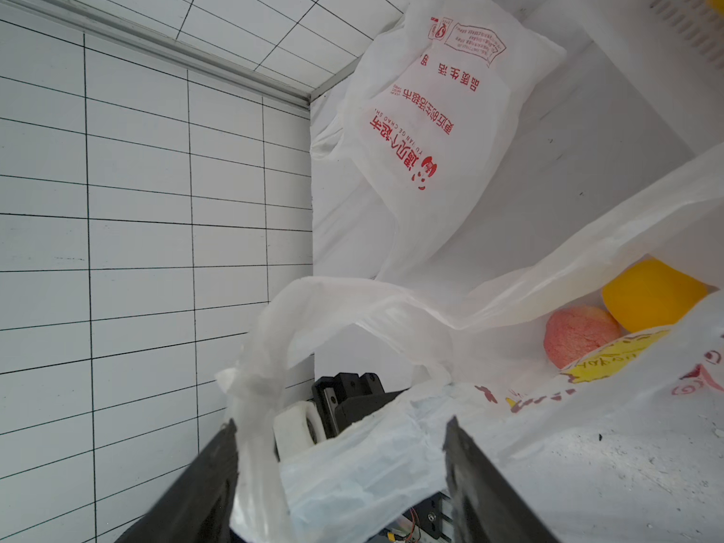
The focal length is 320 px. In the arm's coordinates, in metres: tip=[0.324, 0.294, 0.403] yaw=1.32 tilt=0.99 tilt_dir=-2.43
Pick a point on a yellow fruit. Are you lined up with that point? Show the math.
Yellow fruit: at (654, 299)
Going straight down, the gripper lands at: (620, 328)
Error right in the picture: about 0.026 m
Error up in the picture: about 0.029 m
Picture right, in the arm's axes = (cos(yaw), sin(yaw)) = (cos(1.32), sin(1.32)) = (0.248, 0.969)
Picture up, in the arm's axes = (-sin(yaw), cos(yaw)) = (-0.969, 0.248)
Move = error right * picture right + error up * picture up = 0.026 * (0.248, 0.969) + 0.029 * (-0.969, 0.248) = (-0.022, 0.032) m
Target = tip + move = (0.324, 0.294) + (-0.022, 0.032) = (0.302, 0.326) m
Length of the move = sqrt((-0.022)^2 + 0.032^2) = 0.039 m
Lined up (within 0.02 m)? 0.039 >= 0.02, so no
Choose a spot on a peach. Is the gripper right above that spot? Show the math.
Peach: at (582, 335)
Going straight down, the gripper lands at: (620, 328)
Error right in the picture: about -0.028 m
Error up in the picture: about -0.008 m
Picture right, in the arm's axes = (cos(yaw), sin(yaw)) = (cos(1.32), sin(1.32)) = (0.248, 0.969)
Picture up, in the arm's axes = (-sin(yaw), cos(yaw)) = (-0.969, 0.248)
Move = error right * picture right + error up * picture up = -0.028 * (0.248, 0.969) + (-0.008) * (-0.969, 0.248) = (0.001, -0.029) m
Target = tip + move = (0.324, 0.294) + (0.001, -0.029) = (0.325, 0.265) m
Length of the move = sqrt(0.001^2 + (-0.029)^2) = 0.029 m
Lined up (within 0.02 m)? 0.029 >= 0.02, so no
